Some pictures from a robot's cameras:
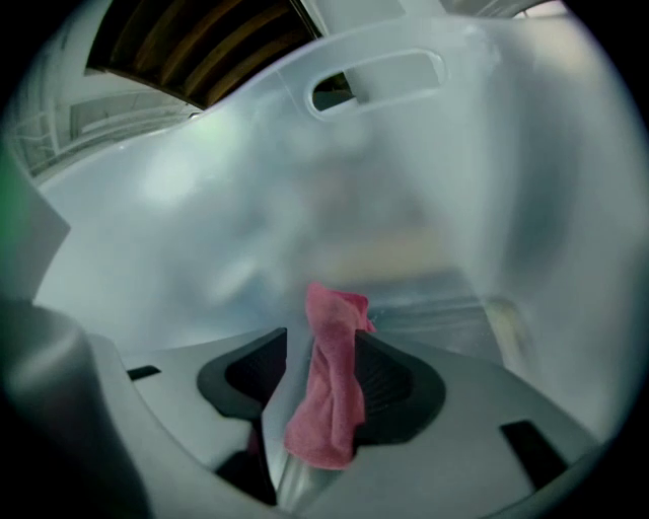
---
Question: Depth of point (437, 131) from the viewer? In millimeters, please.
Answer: 292

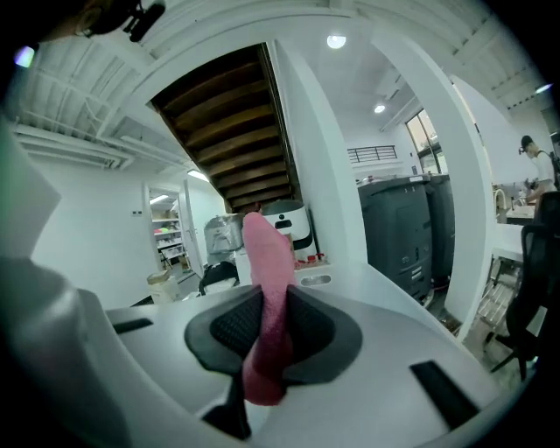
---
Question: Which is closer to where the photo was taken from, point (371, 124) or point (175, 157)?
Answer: point (175, 157)

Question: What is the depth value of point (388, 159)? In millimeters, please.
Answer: 4703

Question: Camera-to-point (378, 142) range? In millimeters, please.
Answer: 4660

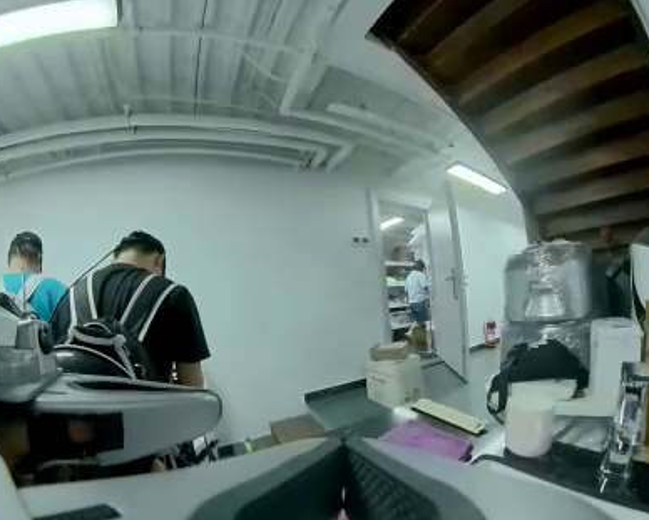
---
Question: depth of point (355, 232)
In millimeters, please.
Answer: 2607

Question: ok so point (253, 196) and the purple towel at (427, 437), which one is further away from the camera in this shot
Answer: point (253, 196)

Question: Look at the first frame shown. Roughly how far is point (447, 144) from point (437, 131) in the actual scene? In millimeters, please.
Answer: 47

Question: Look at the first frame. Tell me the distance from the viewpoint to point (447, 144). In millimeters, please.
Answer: 291

